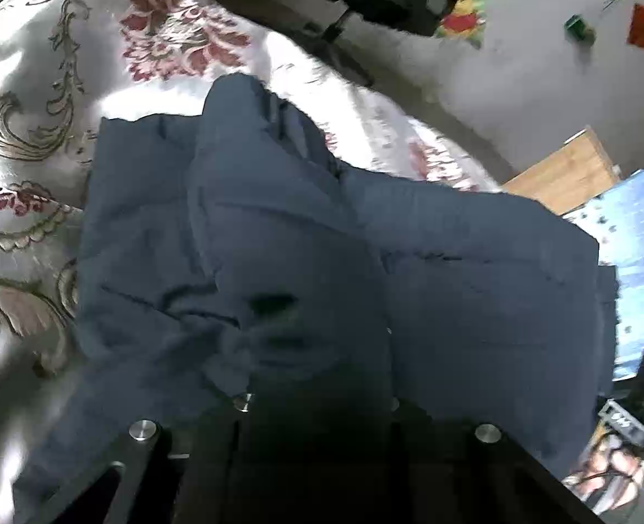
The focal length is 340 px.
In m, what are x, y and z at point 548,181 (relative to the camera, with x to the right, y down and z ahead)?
(1.011, -0.346, 1.213)

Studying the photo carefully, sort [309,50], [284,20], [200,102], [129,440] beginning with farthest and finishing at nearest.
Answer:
[284,20]
[309,50]
[200,102]
[129,440]

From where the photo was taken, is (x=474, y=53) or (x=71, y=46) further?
(x=474, y=53)

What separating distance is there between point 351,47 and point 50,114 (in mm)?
1750

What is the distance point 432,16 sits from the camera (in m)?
0.728

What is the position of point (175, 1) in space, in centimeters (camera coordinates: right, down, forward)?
(-16.0, -28.5, 25.9)

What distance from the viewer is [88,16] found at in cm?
17.0

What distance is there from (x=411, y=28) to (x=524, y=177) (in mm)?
946

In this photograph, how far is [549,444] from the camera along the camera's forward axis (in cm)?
13.8

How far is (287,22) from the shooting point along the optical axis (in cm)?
126.5

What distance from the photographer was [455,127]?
1.853m

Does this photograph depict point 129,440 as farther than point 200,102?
No

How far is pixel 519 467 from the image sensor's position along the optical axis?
0.184 feet

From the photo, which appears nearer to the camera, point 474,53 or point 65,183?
point 65,183

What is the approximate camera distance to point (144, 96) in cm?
22.6

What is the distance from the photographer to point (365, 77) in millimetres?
1262

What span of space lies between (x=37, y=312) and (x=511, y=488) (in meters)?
0.187

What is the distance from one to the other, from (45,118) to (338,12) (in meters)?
1.731

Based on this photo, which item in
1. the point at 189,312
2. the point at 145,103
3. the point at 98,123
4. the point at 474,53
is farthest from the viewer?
the point at 474,53

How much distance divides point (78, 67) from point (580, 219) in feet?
4.285

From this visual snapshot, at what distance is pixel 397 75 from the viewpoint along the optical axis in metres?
1.670

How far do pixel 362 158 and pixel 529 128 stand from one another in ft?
7.401

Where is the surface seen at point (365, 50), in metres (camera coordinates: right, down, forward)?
(0.248, -1.162, 1.582)
